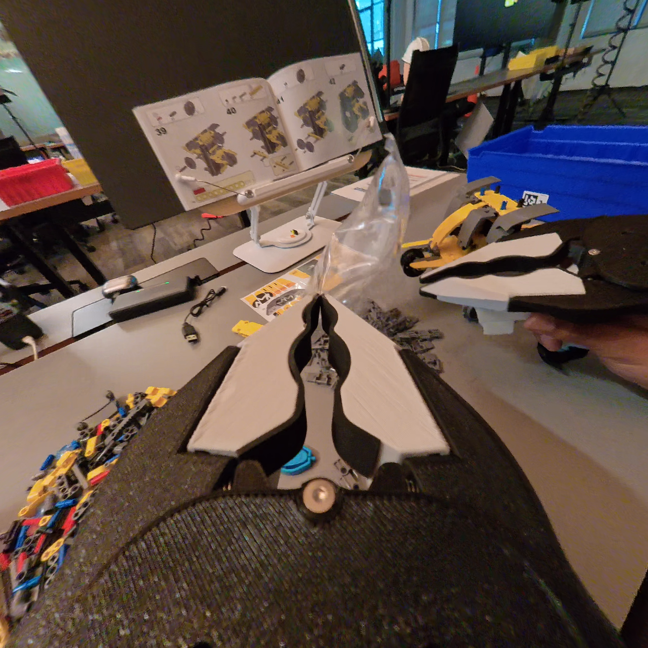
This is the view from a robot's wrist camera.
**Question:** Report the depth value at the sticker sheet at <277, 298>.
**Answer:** Close to 44 centimeters.

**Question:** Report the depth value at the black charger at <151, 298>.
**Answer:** Close to 45 centimeters.

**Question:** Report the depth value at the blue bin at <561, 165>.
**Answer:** Close to 42 centimeters.

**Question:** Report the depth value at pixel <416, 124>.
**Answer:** Close to 197 centimeters.

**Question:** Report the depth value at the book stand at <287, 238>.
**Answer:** Close to 57 centimeters.

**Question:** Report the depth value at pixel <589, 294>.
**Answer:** Close to 17 centimeters.

